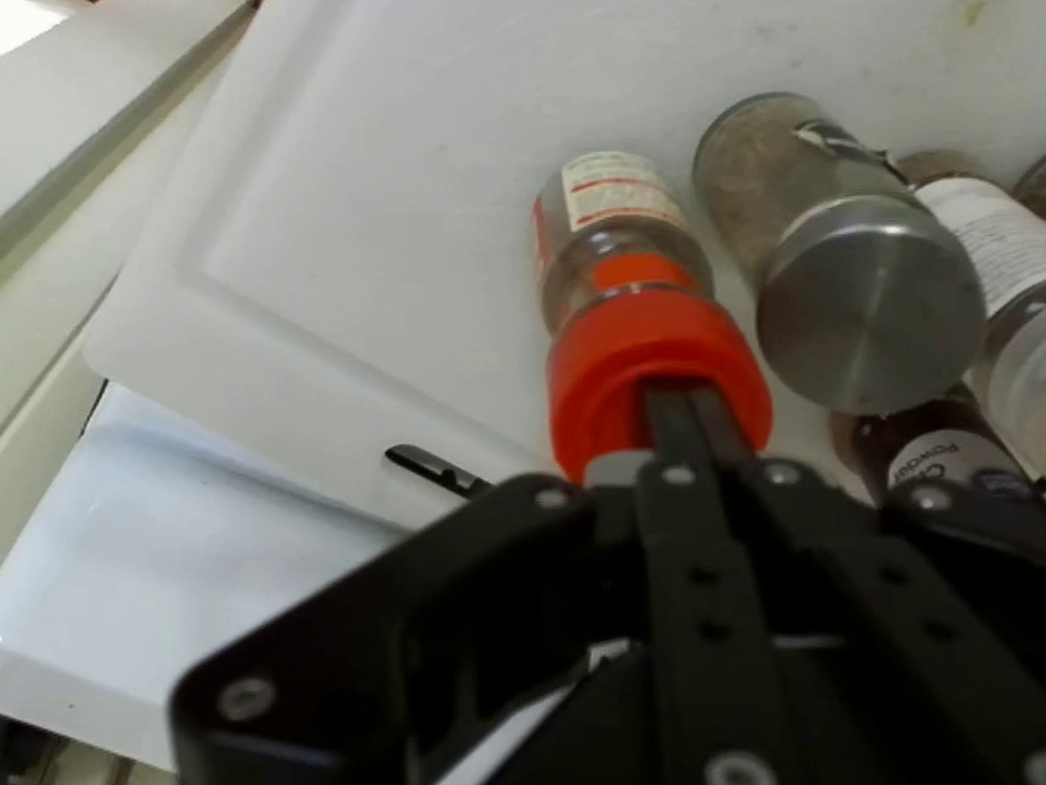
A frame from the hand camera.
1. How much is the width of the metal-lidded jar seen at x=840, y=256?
3.7 centimetres.
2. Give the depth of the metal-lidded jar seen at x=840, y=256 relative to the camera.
17.7 centimetres.
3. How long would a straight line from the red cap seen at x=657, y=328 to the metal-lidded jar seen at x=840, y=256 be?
4.1 centimetres.
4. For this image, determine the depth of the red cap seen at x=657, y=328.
16.8 centimetres.
